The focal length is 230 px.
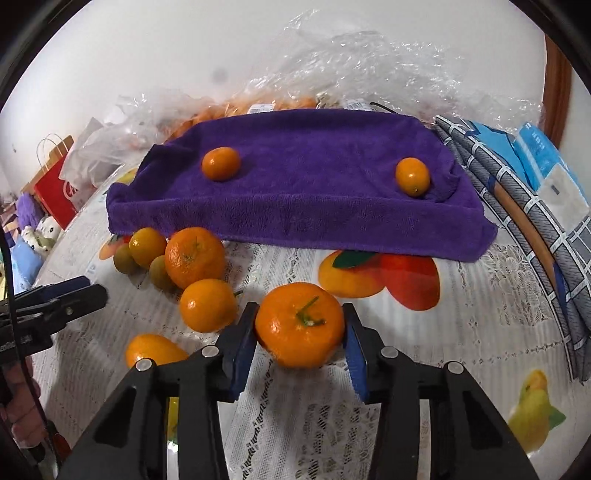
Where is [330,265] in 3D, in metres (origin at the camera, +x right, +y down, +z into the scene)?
(0.020, 0.009, 0.150)

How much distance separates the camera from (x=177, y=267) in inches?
4.93

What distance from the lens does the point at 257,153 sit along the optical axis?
256mm

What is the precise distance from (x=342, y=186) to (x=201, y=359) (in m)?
0.175

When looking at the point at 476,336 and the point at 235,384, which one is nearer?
the point at 235,384

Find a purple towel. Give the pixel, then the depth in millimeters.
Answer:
[314,185], 200 millimeters

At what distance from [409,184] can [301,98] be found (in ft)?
0.854

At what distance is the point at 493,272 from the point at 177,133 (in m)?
0.466

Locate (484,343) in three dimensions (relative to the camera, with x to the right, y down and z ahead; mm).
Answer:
(116, 58, 99)

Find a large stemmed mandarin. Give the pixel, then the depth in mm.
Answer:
(300,325), 92 mm

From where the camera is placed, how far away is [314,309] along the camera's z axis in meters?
0.097

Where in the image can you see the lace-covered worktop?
[480,314]

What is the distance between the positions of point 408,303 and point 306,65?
418 mm

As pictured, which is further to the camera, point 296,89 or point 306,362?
point 296,89

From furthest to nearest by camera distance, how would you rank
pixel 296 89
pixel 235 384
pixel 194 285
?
pixel 296 89 → pixel 194 285 → pixel 235 384

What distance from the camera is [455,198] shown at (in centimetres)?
15.4

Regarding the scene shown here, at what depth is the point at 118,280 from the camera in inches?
6.16

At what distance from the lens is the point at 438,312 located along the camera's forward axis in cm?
11.9

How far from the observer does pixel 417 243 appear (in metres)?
0.139

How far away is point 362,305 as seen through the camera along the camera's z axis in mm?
130
